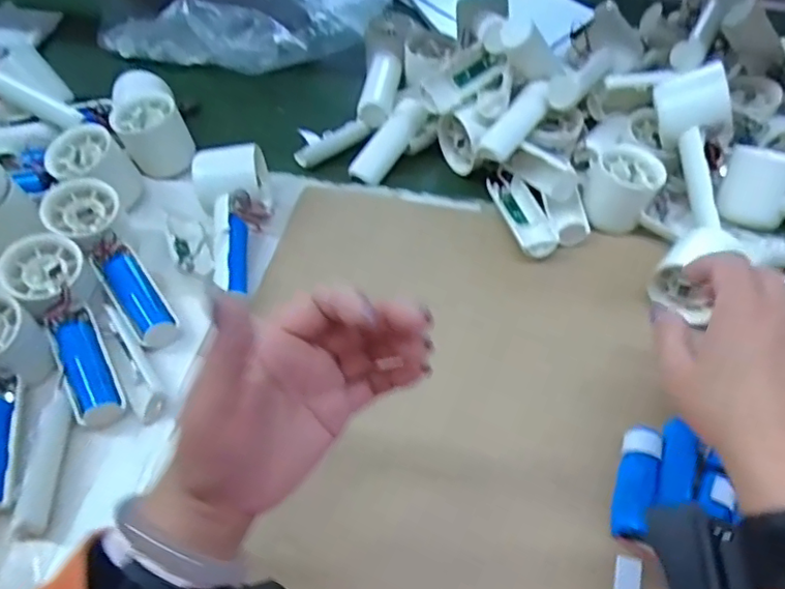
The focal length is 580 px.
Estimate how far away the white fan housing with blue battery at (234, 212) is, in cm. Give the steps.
Opposite edges: (214, 148), (243, 295)
True size ≈ 12.7 cm
Size in the image = √((243 - 214)² + (295 - 148)²) = 150 px
Depth = focal length × true size / size in the image = 580 × 12.7 / 150 = 49.1 cm
